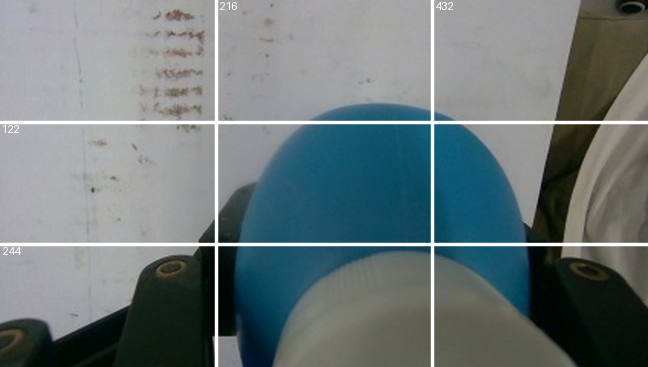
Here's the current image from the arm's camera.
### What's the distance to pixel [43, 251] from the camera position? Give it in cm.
I'd say 22.2 centimetres.

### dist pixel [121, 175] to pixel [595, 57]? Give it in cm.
They're about 38.7 centimetres apart.

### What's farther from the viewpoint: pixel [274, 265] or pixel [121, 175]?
Pixel [121, 175], it's more distant.

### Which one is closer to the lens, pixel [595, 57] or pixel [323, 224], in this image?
Closer: pixel [323, 224]

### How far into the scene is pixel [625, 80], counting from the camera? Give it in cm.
It's 28.3 centimetres away.

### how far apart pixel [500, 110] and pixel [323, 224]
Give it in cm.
Roughly 18.1 centimetres in a straight line.

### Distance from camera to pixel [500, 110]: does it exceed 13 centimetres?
yes

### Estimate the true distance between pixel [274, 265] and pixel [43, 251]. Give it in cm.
Straight line: 23.4 centimetres.

